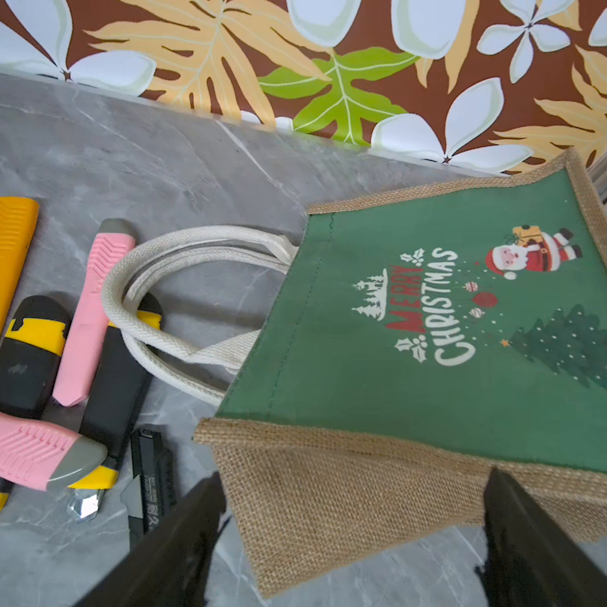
Prompt: In this frame, does nudging the yellow-and-black cutter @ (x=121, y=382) right put more distance between it and the gripper?
A) Yes
B) No
Response: B

Prompt: From the yellow-and-black cutter @ (x=121, y=382), in which camera directions and by how much does the pink knife @ (x=114, y=243) lie? Left/right, up/down, forward/back please.
A) 2 inches right, then 4 inches up, then 2 inches forward
B) 2 inches left, then 4 inches down, then 2 inches forward
C) 2 inches left, then 4 inches up, then 2 inches forward
D) 2 inches right, then 4 inches down, then 2 inches forward
Response: C

